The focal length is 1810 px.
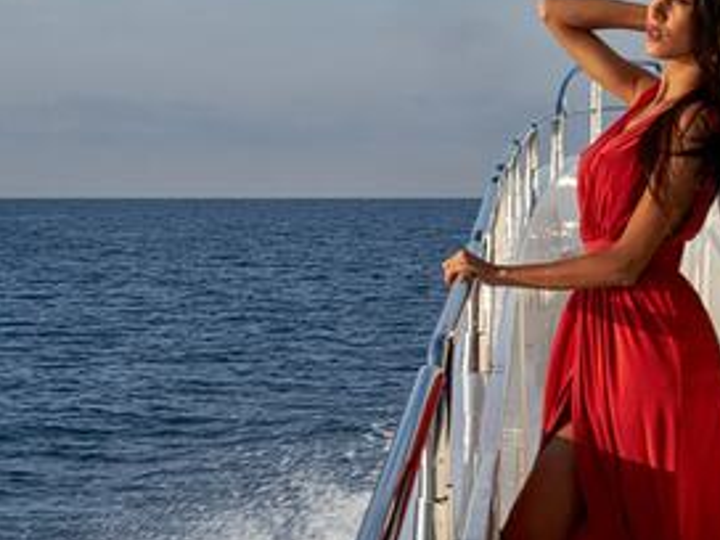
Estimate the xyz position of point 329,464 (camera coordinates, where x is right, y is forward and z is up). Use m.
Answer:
(-0.41, 25.04, -2.68)

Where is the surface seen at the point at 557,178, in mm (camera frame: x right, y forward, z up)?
(754, 6891, 349)

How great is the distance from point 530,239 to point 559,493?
3.22 meters

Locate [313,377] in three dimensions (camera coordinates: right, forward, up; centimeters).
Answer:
(-85, 3366, -198)

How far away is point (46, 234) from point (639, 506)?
76567 mm

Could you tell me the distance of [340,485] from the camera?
2165cm

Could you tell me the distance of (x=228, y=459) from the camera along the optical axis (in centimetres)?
2756

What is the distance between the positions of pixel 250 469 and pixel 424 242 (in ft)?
144

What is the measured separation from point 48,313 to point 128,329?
555 centimetres

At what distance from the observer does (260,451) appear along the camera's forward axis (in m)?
27.9

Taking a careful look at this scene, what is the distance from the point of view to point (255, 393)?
32.8 metres

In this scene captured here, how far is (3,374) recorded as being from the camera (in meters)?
39.0

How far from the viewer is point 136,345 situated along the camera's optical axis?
40.9 meters

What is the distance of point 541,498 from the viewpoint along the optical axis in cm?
246

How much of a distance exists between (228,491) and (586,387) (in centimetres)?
2285

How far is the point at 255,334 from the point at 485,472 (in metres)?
38.3

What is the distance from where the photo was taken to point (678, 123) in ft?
7.38

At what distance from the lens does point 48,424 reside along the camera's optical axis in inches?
1284
